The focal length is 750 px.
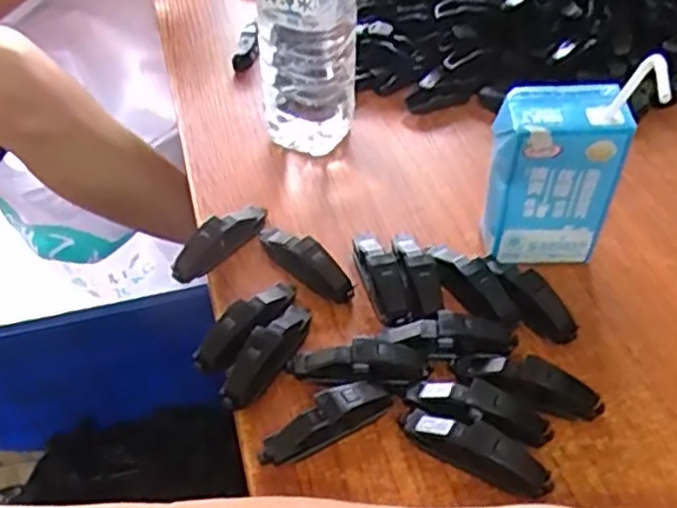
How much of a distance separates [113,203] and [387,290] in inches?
13.56

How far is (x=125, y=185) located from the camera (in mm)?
684

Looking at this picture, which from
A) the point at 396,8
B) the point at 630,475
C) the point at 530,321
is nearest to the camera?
the point at 630,475

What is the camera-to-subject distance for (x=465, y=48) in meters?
0.616

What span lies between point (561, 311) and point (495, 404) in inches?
3.43

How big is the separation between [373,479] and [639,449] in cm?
14.2

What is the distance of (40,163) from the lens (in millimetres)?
645

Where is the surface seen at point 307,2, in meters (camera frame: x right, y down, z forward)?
(-0.020, -0.159, 0.493)

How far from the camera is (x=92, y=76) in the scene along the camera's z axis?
1.049m

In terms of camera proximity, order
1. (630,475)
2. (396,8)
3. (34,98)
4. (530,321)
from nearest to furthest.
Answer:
1. (630,475)
2. (530,321)
3. (34,98)
4. (396,8)

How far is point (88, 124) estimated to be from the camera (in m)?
0.639

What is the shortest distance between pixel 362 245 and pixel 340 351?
0.321 ft

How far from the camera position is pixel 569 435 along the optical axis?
400 millimetres

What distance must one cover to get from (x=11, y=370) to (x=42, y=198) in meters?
0.209

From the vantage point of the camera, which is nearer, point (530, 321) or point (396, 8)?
point (530, 321)

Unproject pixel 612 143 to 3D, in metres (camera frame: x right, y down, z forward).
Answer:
(0.151, -0.060, 0.427)

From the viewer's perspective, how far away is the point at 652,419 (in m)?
0.410

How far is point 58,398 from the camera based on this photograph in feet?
3.042

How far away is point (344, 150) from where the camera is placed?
0.584 meters

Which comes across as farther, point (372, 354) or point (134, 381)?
point (134, 381)

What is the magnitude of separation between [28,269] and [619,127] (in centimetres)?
107.2

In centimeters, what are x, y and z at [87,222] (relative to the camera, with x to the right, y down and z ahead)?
(-30.4, -3.8, 90.0)

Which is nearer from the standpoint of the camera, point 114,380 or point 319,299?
point 319,299
